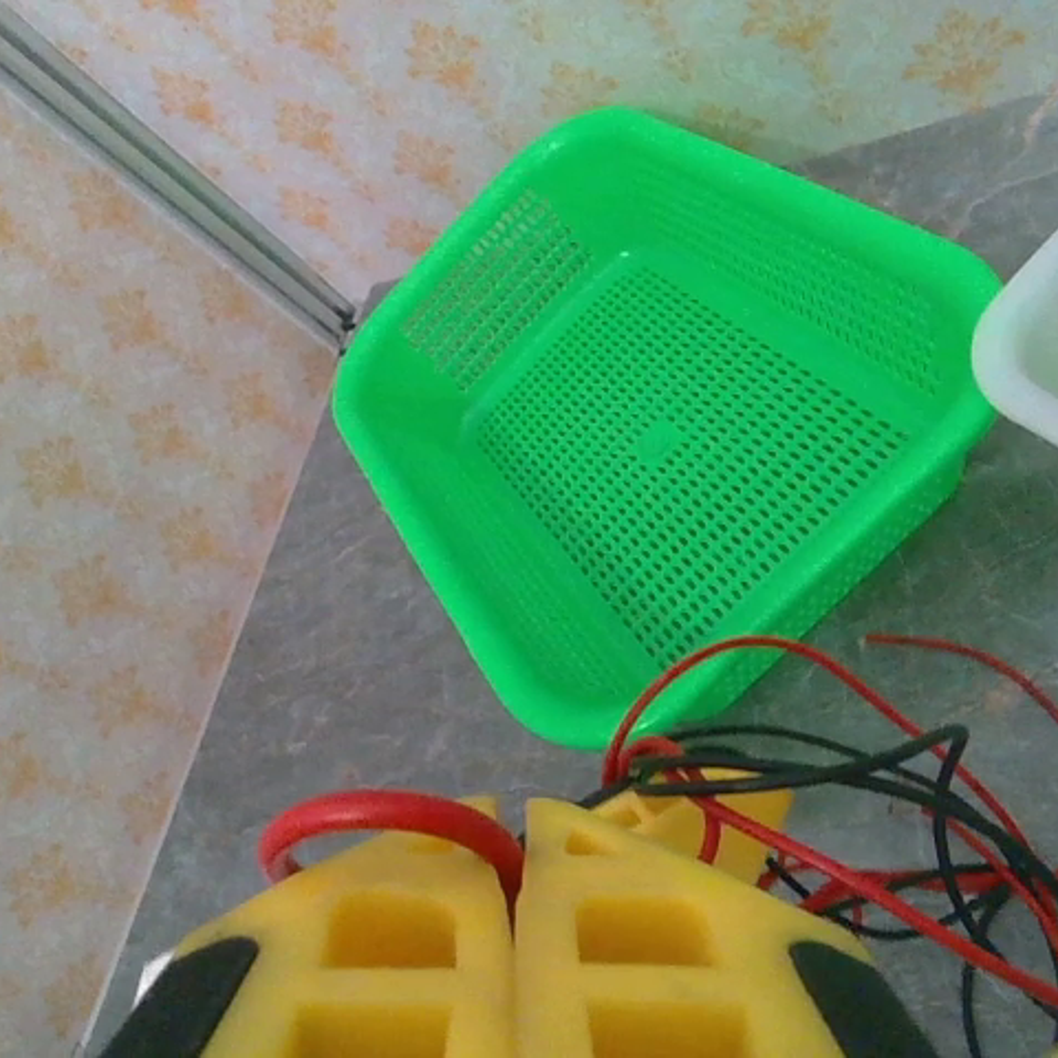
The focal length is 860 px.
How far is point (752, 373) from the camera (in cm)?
49.2
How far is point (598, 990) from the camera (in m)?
0.06
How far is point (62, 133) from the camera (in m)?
0.66
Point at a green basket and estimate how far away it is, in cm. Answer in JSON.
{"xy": [662, 395], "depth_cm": 52.5}
